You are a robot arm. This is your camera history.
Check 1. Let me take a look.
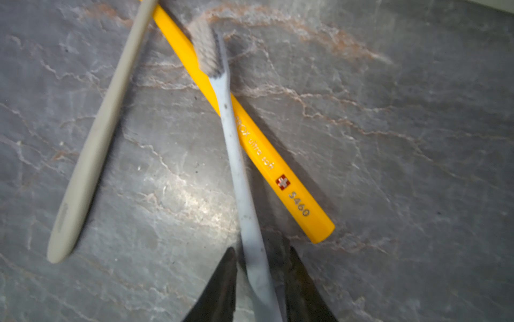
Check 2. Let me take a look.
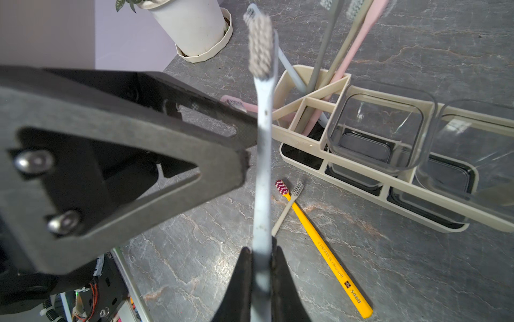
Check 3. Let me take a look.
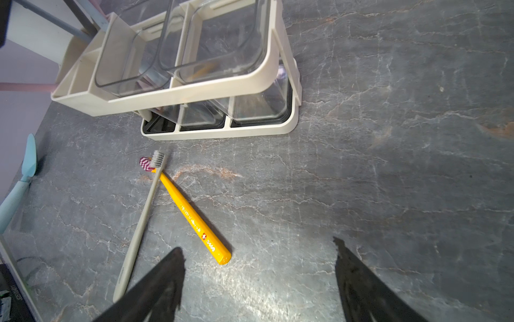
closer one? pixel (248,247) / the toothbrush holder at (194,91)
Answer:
the toothbrush holder at (194,91)
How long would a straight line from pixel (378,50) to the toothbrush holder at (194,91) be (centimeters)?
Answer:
18.7 centimetres
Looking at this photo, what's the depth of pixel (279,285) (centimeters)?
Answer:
16.7 centimetres
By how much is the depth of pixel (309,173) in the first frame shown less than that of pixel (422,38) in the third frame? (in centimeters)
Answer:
7.8 centimetres
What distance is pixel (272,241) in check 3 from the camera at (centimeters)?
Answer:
17.8 centimetres
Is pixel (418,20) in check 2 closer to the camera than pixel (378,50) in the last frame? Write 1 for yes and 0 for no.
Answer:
0
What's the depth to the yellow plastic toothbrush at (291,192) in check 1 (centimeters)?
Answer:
8.5 centimetres
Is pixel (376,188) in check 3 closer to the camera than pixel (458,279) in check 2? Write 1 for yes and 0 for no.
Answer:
1
